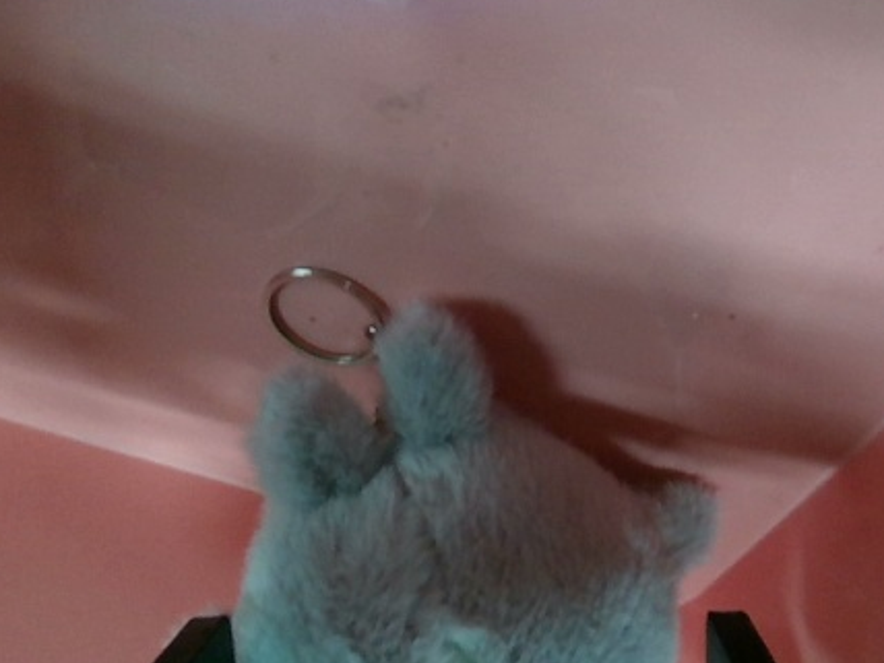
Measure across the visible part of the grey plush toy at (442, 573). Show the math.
Actual size ≈ 8.1 cm
Endpoints: (251, 553), (678, 598)
Size in the image = √((678 − 251)² + (598 − 553)²) = 429 px
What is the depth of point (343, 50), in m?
0.117
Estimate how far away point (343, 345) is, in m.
0.165
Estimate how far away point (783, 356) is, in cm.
14.9
